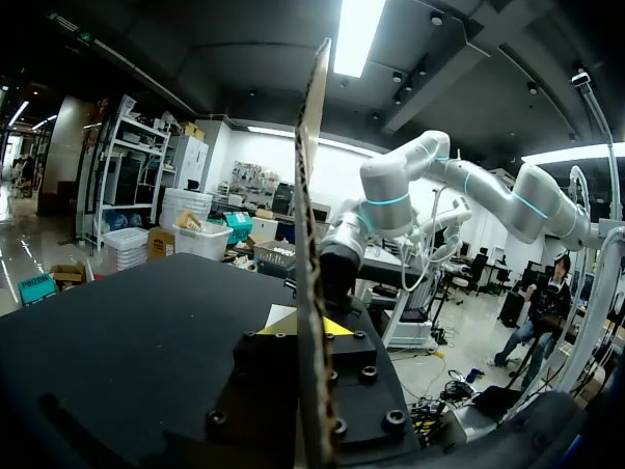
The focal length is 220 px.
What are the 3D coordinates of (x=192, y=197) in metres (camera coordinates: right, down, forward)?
(-1.031, -0.319, 1.671)

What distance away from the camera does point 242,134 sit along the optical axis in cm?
486.7

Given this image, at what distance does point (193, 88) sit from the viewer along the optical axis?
3.139 meters

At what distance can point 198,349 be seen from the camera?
0.282 metres

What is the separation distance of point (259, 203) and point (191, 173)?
171.6 cm

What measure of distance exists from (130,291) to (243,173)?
4.982 meters

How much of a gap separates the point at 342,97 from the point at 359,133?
947 millimetres

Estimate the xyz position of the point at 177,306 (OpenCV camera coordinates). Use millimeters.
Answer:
(-282, 151, 377)

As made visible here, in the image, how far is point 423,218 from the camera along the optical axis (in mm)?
1413

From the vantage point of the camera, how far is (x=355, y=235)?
438 millimetres

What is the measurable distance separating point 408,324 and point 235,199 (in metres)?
3.974

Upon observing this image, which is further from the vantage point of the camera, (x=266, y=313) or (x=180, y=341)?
(x=266, y=313)

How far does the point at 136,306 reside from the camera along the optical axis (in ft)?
1.025

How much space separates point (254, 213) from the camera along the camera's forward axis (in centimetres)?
435.7

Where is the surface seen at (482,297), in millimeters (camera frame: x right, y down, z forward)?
(4352, 1600, 4197)

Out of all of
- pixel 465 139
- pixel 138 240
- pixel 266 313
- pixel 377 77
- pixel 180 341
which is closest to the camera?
pixel 180 341

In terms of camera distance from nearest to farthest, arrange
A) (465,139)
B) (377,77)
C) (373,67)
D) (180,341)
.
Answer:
(180,341) < (373,67) < (377,77) < (465,139)

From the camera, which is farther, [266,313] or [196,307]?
[266,313]

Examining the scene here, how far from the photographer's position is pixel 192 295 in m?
0.446

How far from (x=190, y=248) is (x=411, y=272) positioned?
55.80 inches

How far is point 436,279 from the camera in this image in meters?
1.768

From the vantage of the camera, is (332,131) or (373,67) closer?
(373,67)

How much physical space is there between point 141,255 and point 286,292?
168.6 centimetres
